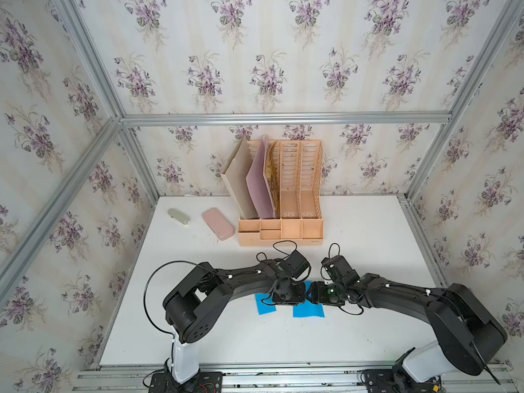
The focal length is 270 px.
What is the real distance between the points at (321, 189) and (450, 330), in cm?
87.8
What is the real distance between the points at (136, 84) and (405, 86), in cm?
91.1
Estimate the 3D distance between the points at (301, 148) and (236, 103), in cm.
30.3
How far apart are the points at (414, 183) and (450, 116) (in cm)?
32.3
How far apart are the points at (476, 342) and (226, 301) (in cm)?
42.9
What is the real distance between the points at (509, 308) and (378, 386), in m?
0.448
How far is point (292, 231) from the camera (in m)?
1.050
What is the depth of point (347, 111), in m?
0.984
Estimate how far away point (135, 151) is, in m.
1.047
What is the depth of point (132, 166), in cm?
108.1
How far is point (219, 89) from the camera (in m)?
0.921
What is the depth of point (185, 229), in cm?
110.6
